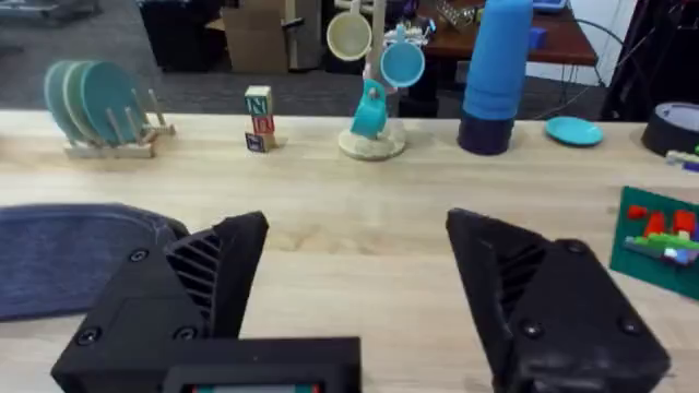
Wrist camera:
How do point (146, 74) and point (670, 322) compare, which is closer to the camera?
Options: point (670, 322) | point (146, 74)
point (670, 322)
Estimate how far from the lens point (397, 78) is.
Options: 0.52 m | 0.30 m | 0.17 m | 0.92 m
0.52 m
From this vantage point, how far off is point (177, 39)?
Options: 3.18 m | 6.73 m
3.18 m
